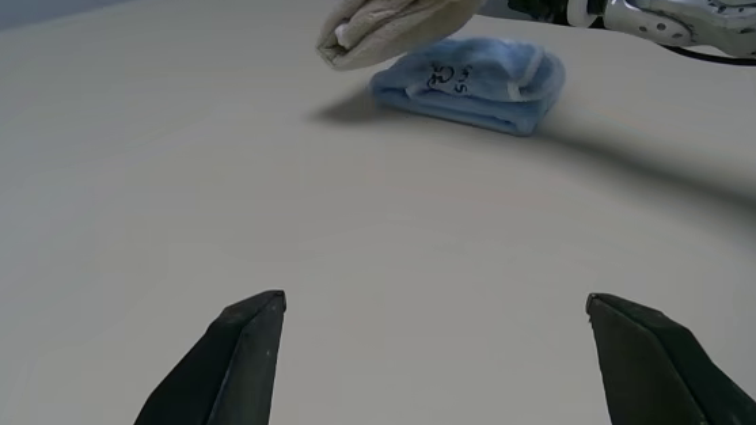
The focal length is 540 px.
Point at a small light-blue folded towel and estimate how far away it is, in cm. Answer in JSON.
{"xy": [474, 75], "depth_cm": 46.2}
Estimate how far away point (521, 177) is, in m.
0.430
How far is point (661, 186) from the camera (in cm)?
41.1
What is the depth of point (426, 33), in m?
0.432
